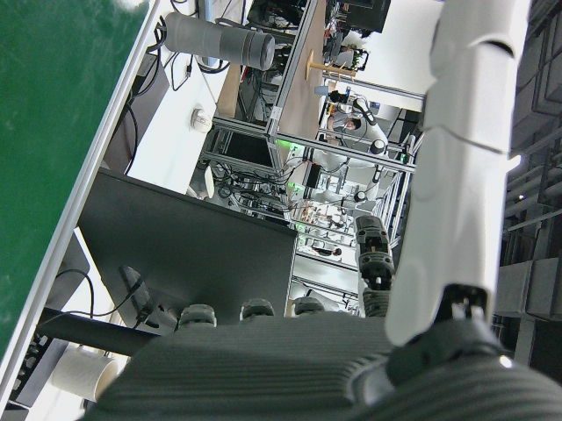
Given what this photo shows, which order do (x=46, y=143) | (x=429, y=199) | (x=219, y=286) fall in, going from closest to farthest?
(x=429, y=199) < (x=46, y=143) < (x=219, y=286)

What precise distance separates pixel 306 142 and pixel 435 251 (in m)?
2.315

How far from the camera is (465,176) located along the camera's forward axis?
8.7 centimetres

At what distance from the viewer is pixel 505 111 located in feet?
0.301

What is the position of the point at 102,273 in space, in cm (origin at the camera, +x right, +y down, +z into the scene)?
(-29.7, 9.9, 67.2)

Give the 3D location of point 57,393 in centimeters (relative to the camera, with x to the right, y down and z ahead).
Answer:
(-47.0, 37.7, 84.7)

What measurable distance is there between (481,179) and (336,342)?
0.052 metres

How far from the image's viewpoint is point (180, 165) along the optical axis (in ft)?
3.742

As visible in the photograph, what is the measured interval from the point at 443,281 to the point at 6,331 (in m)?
0.253

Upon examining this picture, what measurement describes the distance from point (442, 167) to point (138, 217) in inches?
19.30

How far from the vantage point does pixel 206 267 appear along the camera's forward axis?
0.552 m

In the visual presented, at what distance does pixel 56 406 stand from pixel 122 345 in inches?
15.66

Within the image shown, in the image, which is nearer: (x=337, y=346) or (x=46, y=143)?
(x=337, y=346)

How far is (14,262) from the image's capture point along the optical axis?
229 millimetres

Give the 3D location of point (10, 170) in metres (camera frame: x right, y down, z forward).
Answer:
(-0.140, -0.022, 0.208)

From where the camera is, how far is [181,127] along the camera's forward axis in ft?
3.562

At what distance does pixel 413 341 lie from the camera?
89mm

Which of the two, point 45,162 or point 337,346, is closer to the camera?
point 337,346

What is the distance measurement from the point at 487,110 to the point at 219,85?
129.6cm

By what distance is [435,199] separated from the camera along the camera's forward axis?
0.298 feet

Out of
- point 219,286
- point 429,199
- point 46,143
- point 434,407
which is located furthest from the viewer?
point 219,286

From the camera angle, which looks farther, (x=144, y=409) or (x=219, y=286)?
(x=219, y=286)

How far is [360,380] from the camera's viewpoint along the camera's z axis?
0.284ft
